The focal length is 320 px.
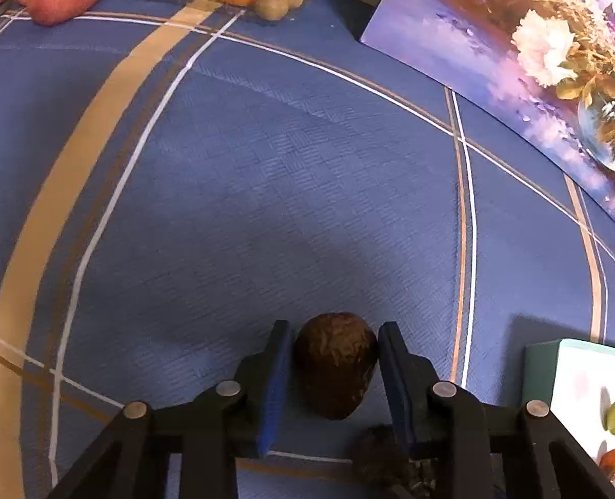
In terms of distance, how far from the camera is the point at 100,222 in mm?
121

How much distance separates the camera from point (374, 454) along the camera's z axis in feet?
0.403

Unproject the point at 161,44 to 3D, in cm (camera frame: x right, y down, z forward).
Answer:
(-10.0, -13.4, 16.0)

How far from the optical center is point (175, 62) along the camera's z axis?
6.22 inches

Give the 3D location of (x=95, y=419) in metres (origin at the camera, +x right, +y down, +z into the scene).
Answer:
(-0.090, 0.070, 0.095)

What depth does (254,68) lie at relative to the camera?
174 mm

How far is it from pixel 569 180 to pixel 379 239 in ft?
1.052

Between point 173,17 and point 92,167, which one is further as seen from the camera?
point 173,17

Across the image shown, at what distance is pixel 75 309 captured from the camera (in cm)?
10.6

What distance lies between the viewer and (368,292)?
5.91 inches

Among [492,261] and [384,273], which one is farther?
[492,261]

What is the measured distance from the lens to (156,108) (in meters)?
0.145

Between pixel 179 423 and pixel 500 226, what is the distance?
0.735 ft

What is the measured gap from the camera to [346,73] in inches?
7.80

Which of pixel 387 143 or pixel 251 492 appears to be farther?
pixel 387 143

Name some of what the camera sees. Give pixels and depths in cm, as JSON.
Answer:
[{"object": "brown fruit", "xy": [336, 365], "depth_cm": 10.8}, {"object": "counter", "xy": [276, 173], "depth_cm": 15.4}]

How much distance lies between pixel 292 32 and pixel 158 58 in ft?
0.340

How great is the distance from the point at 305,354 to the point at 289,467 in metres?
0.057
